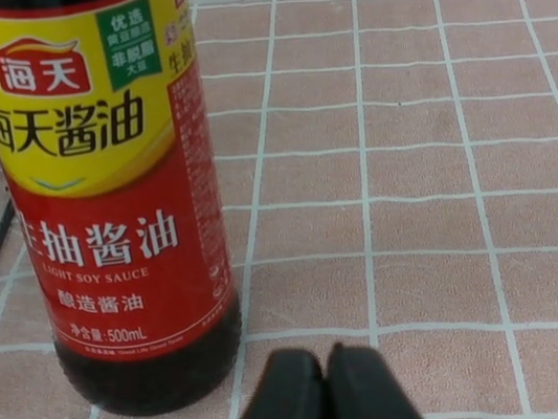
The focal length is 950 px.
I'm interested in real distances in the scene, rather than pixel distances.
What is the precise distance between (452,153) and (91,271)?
0.217 m

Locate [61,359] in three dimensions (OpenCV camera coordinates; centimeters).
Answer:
(-7.3, 5.1, 32.4)

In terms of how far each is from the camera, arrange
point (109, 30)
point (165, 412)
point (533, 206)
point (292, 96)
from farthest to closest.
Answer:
1. point (292, 96)
2. point (533, 206)
3. point (165, 412)
4. point (109, 30)

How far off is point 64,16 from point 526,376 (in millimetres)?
199

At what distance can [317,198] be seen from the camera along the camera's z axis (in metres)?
0.421

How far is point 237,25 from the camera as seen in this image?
1.883 ft

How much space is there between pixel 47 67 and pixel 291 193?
208 mm

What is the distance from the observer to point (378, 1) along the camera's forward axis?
58.4 cm

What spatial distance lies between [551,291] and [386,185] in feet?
0.311

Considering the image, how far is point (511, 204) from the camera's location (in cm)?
40.3

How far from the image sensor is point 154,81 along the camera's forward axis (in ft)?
0.797

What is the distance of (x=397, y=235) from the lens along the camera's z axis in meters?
0.394

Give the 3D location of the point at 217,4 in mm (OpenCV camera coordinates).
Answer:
(-40, -131, 604)

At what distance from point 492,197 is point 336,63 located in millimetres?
151

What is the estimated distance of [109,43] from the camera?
0.752 feet

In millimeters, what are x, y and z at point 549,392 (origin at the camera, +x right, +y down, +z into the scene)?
(90, 61, 318)

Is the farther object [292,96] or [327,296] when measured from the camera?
[292,96]

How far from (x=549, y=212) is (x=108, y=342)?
0.650ft

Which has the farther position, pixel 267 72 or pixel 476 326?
pixel 267 72

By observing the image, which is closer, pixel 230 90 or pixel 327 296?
pixel 327 296

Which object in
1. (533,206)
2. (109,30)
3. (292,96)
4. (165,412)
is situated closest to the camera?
(109,30)

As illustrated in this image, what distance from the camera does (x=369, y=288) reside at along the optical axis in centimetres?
36.9

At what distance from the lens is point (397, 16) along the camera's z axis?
56.4 centimetres
